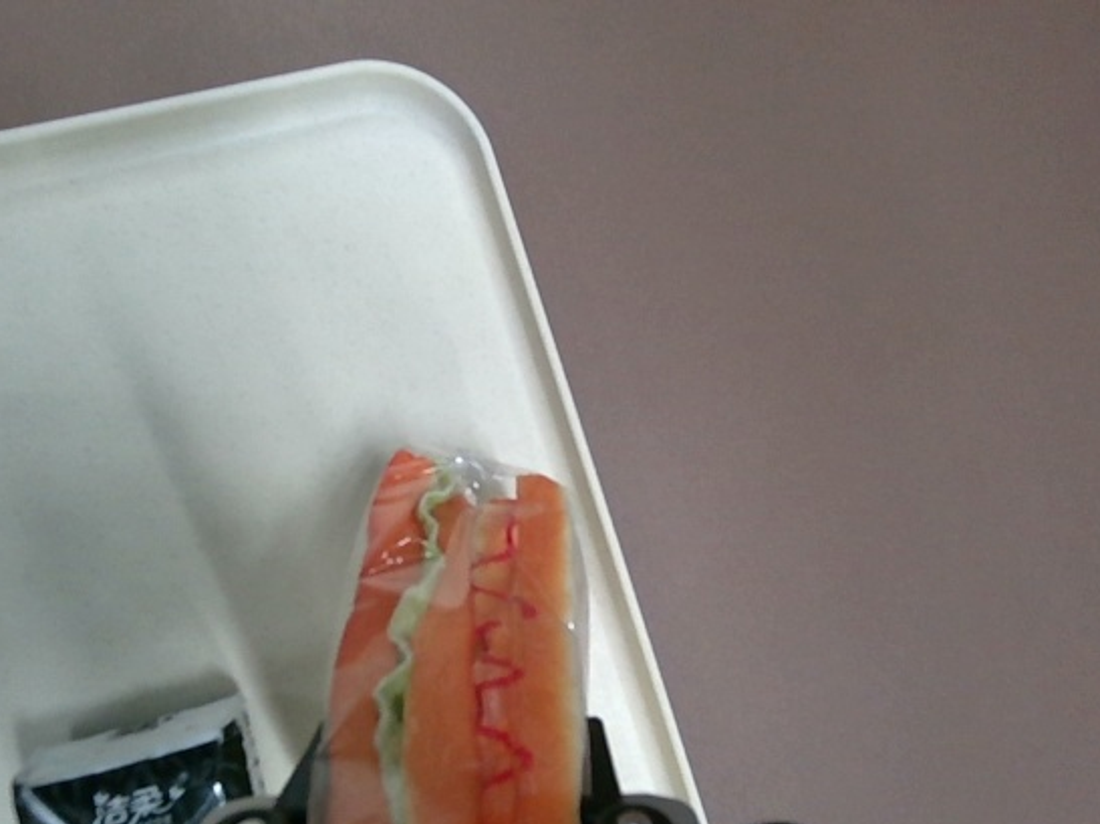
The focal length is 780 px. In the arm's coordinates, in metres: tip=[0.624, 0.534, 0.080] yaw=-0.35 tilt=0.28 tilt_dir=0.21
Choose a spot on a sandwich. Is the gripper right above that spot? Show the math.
Sandwich: pixel (458, 665)
Going straight down, the gripper lands at: (467, 751)
Error right in the image: about -0.005 m
Error up in the image: about 0.023 m
Image right, in the arm's axes = (cos(yaw), sin(yaw)) = (cos(-0.35), sin(-0.35)) = (0.939, -0.343)
Image up, in the arm's axes = (-sin(yaw), cos(yaw)) = (0.343, 0.939)
Move = error right * image right + error up * image up = -0.005 * (0.939, -0.343) + 0.023 * (0.343, 0.939) = (0.003, 0.023) m
New position = tip + move = (0.624, 0.534) + (0.003, 0.023) = (0.627, 0.557) m
Length of the move = sqrt(0.003^2 + 0.023^2) = 0.023 m
Lined up (within 0.02 m)? 0.023 >= 0.02, so no
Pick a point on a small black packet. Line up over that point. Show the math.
Small black packet: pixel (135, 796)
Going straight down, the gripper lands at: (467, 751)
Error right in the image: about -0.074 m
Error up in the image: about -0.022 m
Image right, in the arm's axes = (cos(yaw), sin(yaw)) = (cos(-0.35), sin(-0.35)) = (0.939, -0.343)
Image up, in the arm's axes = (-sin(yaw), cos(yaw)) = (0.343, 0.939)
Move = error right * image right + error up * image up = -0.074 * (0.939, -0.343) + (-0.022) * (0.343, 0.939) = (-0.077, 0.005) m
New position = tip + move = (0.624, 0.534) + (-0.077, 0.005) = (0.547, 0.539) m
Length of the move = sqrt((-0.077)^2 + 0.005^2) = 0.077 m
Lined up before the move (within 0.02 m)? 0.077 >= 0.02, so no
